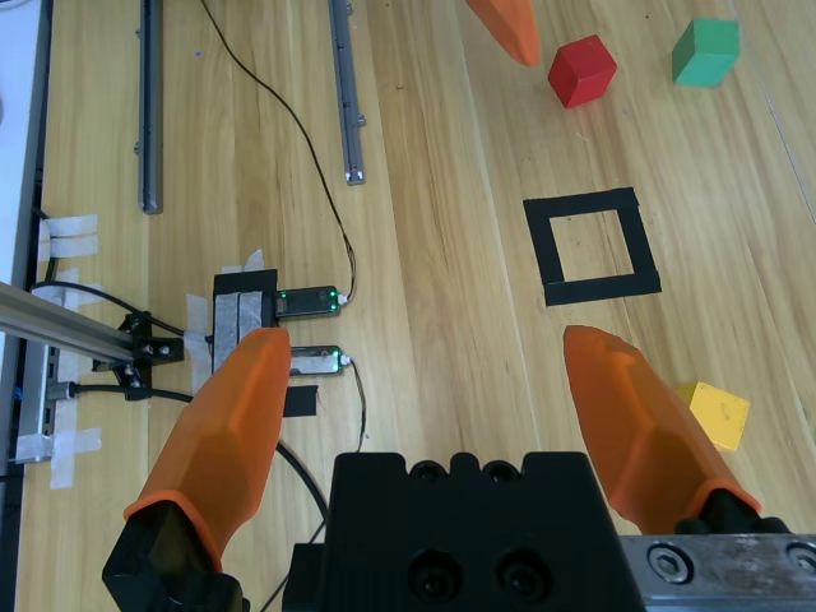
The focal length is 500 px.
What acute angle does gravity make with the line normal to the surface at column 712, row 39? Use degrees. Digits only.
1
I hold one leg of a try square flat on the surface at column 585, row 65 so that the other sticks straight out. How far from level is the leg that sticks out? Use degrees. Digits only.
88
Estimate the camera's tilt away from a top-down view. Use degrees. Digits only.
16
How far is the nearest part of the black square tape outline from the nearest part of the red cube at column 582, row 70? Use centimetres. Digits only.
8
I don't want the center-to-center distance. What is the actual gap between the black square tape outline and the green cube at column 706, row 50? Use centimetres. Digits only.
12
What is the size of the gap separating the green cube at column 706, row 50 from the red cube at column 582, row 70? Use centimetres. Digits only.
7
